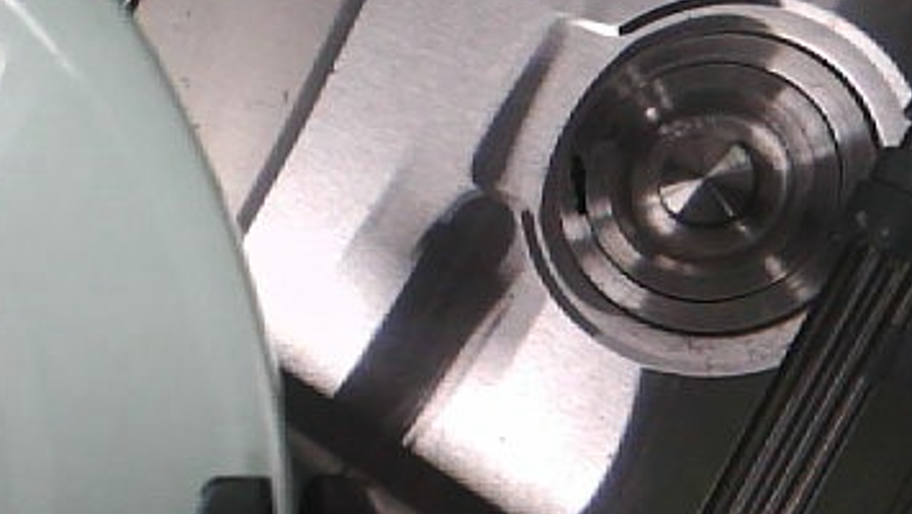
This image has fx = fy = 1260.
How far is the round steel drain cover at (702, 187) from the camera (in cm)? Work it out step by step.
Physical span ≈ 13.5 cm
Opposite edges: (620, 351), (793, 6)
Span in pixels = √((793 - 620)² + (351 - 6)²) = 386 px
Depth = focal length · physical span / span in pixels = 1260 · 13.5 / 386 = 44.1 cm
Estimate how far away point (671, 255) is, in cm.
45.5
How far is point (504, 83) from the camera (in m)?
0.49
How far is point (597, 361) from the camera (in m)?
0.46
